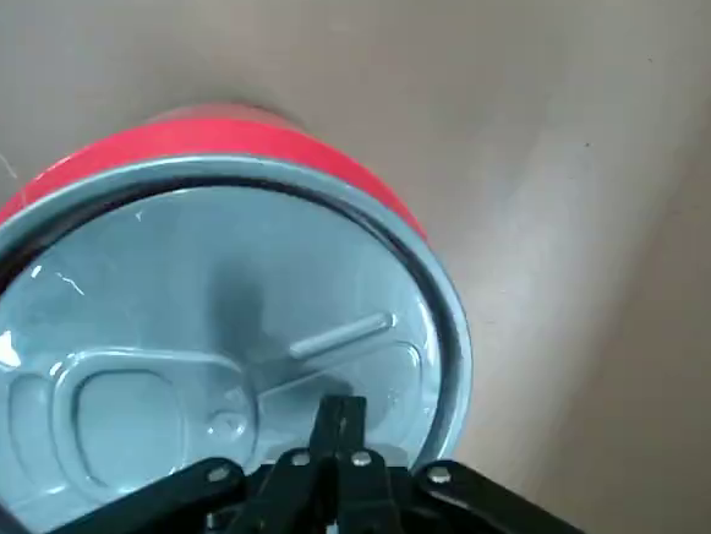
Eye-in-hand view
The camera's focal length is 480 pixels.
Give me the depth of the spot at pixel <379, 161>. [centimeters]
In this image, the depth of the spot at pixel <379, 161> is roughly 34.9 centimeters.
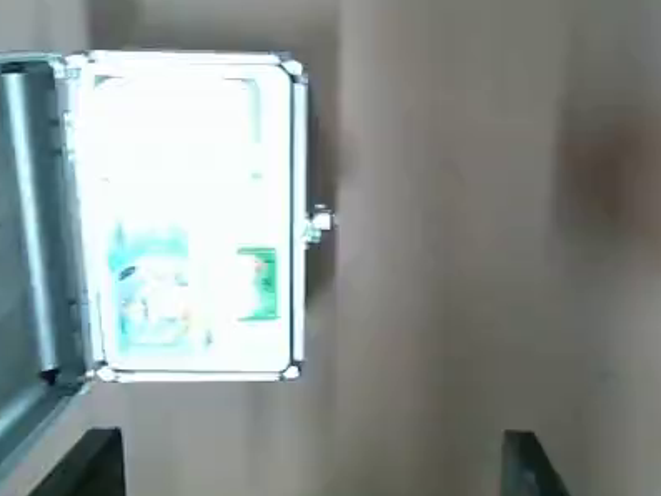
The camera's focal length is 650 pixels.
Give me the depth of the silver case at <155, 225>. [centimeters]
In this image, the depth of the silver case at <155, 225> is roughly 50.9 centimeters.
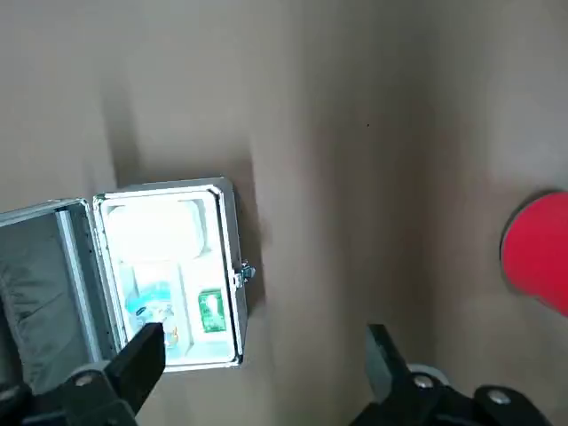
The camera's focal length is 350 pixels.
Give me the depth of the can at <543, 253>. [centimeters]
In this image, the depth of the can at <543, 253> is roughly 49.2 centimeters.
